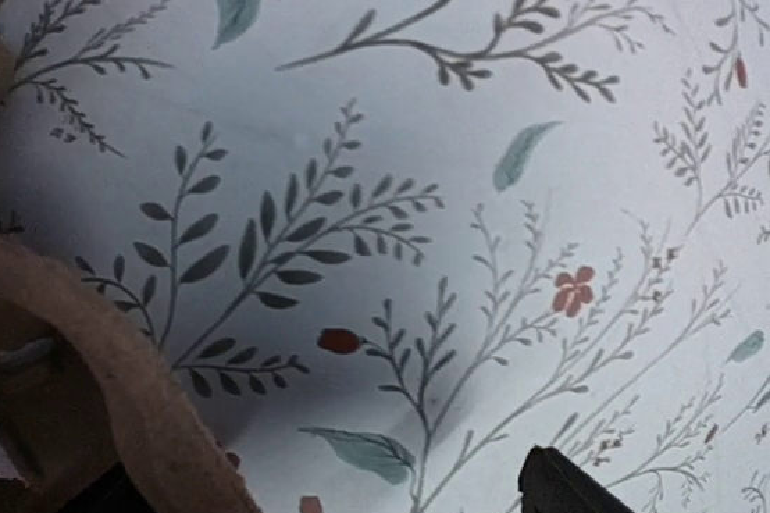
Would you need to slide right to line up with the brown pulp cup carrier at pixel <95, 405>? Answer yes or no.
No.
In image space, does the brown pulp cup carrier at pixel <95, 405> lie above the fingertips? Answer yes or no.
Yes.
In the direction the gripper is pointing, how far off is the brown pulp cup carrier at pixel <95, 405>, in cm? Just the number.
1.1
